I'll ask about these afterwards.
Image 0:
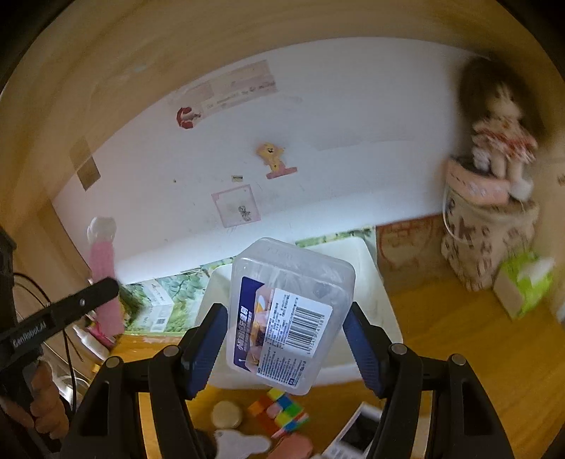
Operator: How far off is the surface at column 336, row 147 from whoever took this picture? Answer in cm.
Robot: 30.3 cm
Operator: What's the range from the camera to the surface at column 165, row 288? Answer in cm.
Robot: 49.5 cm
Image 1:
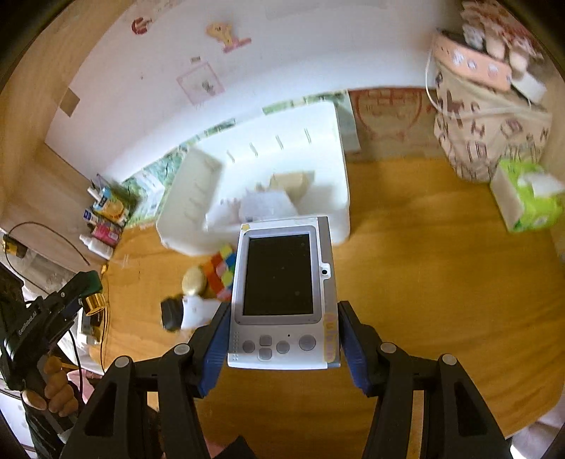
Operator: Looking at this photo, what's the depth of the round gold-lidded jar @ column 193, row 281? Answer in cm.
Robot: 33.6 cm
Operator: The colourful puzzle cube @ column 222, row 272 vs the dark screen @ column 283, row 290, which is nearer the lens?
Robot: The dark screen
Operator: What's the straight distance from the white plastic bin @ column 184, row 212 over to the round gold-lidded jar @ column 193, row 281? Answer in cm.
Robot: 13.9 cm
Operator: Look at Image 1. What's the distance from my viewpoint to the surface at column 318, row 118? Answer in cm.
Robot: 33.4 cm
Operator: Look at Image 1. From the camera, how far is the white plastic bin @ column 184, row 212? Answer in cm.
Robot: 38.3 cm
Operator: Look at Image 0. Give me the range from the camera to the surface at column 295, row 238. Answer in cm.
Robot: 40.1 cm
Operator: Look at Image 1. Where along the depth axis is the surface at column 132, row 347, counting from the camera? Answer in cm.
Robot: 35.4 cm
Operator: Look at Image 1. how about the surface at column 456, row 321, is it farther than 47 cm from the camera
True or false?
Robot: False
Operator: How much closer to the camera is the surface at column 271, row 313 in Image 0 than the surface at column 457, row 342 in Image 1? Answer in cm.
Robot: 7.7 cm
